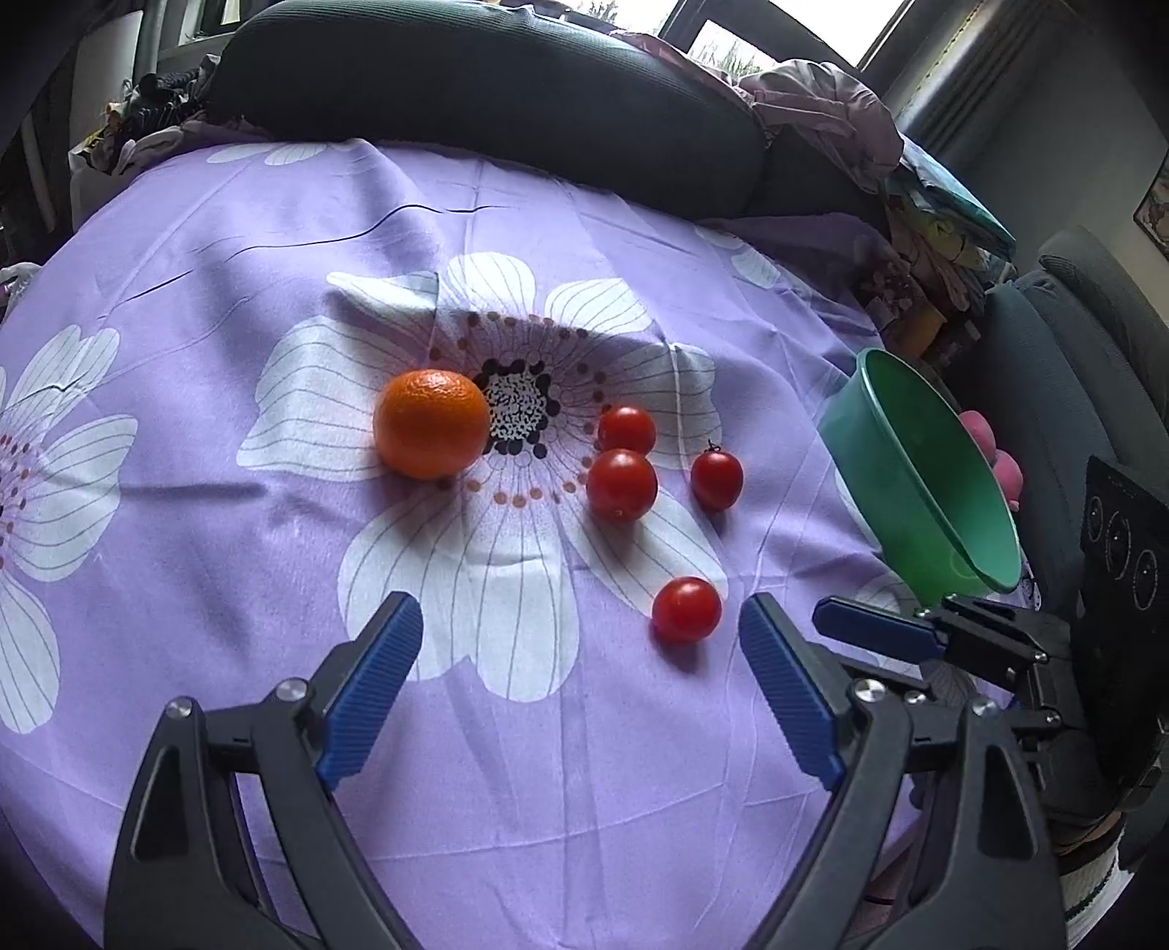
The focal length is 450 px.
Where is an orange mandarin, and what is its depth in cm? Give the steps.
Pixel: (432, 424)
Opposite edges: (431, 368), (431, 480)
Size in pixels = 480 - 368 = 112 px
True size ≈ 4.1 cm
Distance = focal length · true size / size in pixels = 450 · 4.1 / 112 = 16.5 cm
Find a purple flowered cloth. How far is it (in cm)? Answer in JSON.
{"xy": [220, 556], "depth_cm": 10.2}
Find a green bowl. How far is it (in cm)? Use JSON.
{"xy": [877, 468], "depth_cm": 21.2}
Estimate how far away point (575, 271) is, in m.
0.281
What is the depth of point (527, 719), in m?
0.129
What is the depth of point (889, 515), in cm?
20.6
